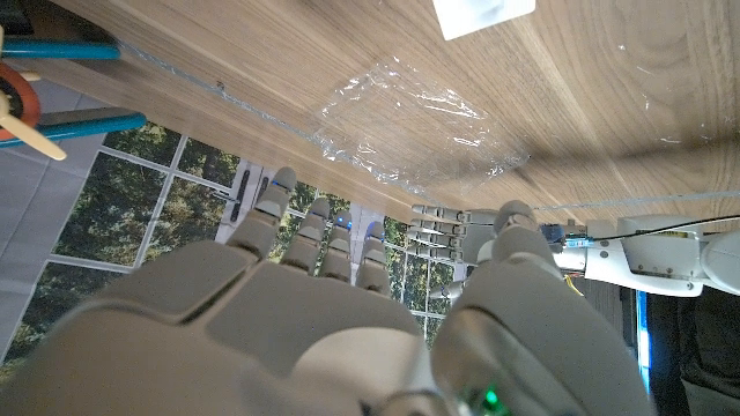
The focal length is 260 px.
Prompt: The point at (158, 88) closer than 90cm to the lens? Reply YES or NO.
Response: YES

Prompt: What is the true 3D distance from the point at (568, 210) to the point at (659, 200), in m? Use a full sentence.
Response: The Euclidean distance from the point at (568, 210) to the point at (659, 200) measures 0.134m.

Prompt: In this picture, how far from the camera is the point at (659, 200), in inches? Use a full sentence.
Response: In this image, the depth of the point at (659, 200) is roughly 17.4in.

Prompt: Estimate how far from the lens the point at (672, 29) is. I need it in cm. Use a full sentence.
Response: Measured from the camera, the point at (672, 29) is 19.5cm away.

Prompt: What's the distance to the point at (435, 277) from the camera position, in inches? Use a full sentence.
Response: The camera sees the point at (435, 277) at a depth of 40.5in.

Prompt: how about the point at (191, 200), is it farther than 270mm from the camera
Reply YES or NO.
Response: YES

